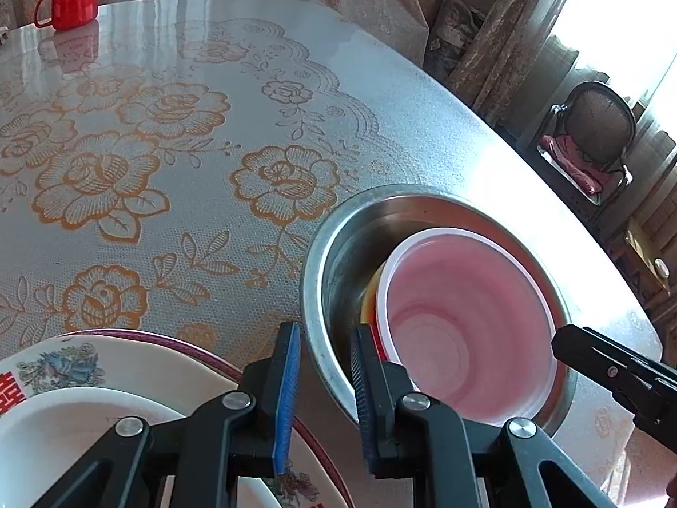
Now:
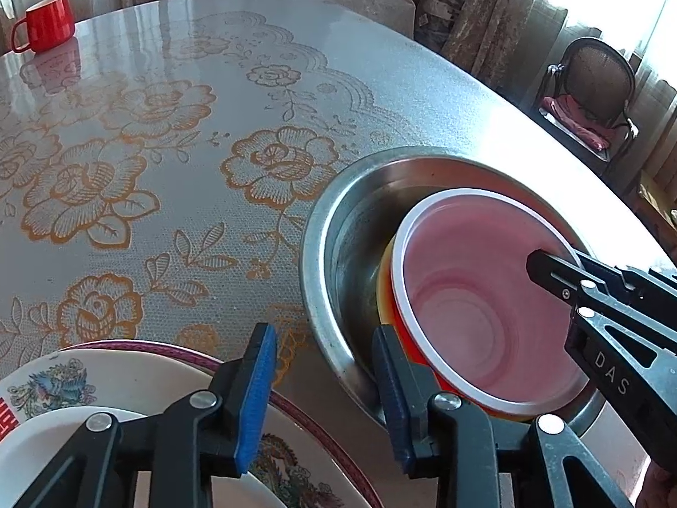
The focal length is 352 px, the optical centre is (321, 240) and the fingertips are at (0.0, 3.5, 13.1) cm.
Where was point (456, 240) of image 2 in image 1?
[438, 273]
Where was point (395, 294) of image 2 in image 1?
[377, 315]
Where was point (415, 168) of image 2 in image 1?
[410, 204]
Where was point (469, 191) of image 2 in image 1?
[457, 231]
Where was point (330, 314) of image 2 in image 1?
[323, 328]
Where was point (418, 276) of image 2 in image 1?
[399, 300]
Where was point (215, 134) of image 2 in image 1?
[227, 143]
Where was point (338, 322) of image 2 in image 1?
[328, 335]
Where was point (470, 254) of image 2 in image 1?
[449, 289]
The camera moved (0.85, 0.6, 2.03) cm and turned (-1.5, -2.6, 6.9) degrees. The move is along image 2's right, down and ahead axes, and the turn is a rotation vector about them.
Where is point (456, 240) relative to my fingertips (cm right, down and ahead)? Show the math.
Same point in image 1: (438, 273)
Lens distortion: small
Corrected for the turn = (438, 273) rotated by (1.5, 2.6, -6.9) degrees = (458, 249)
Parallax in y = 249 - 240 = 9 px, too small to triangulate
Estimated depth ≈ 17.8 cm
Right of the camera ≈ 7.1 cm
Down from the camera ≈ 0.0 cm
Offset = (right, down, depth) - fingertips = (7.1, 0.0, 17.8) - (0.0, 3.5, 13.1) = (7.1, -3.5, 4.7) cm
Is that point where the fingertips would close? no
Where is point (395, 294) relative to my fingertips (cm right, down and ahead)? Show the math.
Same point in image 1: (377, 315)
Lens distortion: too large to triangulate
Estimated depth ≈ 12.7 cm
Right of the camera = (x - centre x) · depth / focal length = (395 - 321) · 12.7 / 352 = 2.7 cm
Down from the camera = (y - centre y) · depth / focal length = (294 - 240) · 12.7 / 352 = 1.9 cm
Offset = (right, down, depth) - fingertips = (2.7, 1.9, 12.7) - (0.0, 3.5, 13.1) = (2.7, -1.6, -0.4) cm
Is that point where the fingertips would close? maybe
